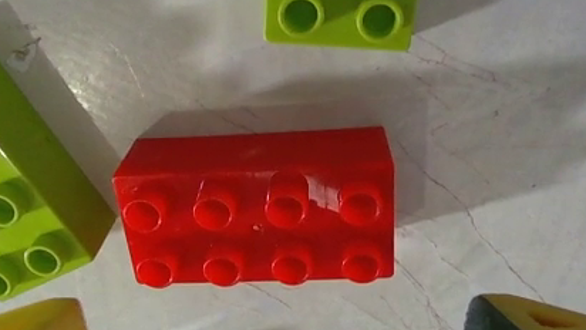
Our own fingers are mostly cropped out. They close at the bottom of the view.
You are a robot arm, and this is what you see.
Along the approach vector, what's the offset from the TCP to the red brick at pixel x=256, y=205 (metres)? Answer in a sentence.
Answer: Depth-wise, along the approach, the red brick at pixel x=256, y=205 lies in front of the fingers by 0.036 m.
